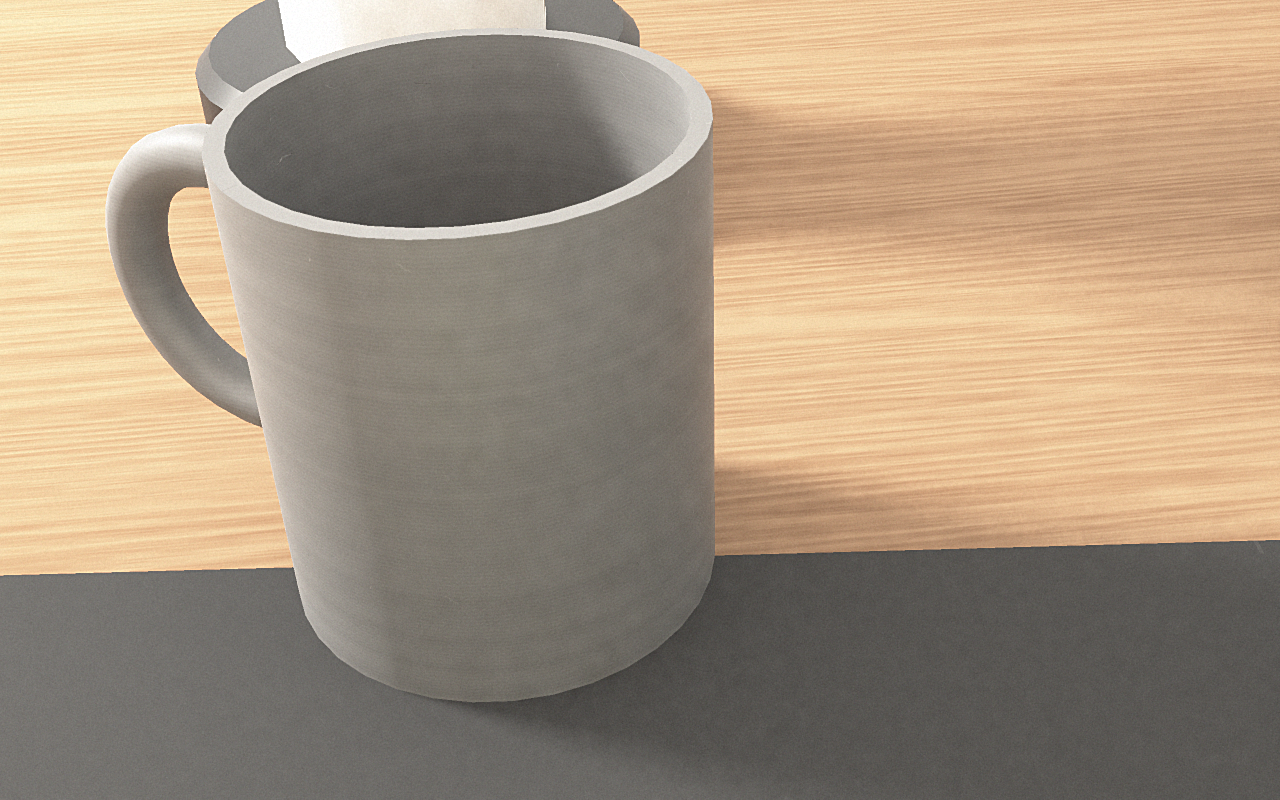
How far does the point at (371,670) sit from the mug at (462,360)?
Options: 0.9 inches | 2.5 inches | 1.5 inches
2.5 inches
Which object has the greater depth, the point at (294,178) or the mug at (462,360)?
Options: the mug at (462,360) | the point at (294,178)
the point at (294,178)
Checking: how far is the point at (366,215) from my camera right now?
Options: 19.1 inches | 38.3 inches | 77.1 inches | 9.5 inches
9.5 inches
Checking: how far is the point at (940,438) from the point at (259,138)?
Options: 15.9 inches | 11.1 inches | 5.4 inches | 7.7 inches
5.4 inches
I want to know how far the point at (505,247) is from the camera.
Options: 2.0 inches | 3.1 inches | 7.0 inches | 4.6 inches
7.0 inches
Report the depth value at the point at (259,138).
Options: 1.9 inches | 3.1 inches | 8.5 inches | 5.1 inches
8.5 inches
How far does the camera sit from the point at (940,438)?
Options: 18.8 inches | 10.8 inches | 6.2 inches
10.8 inches
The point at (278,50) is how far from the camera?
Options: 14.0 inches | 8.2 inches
14.0 inches
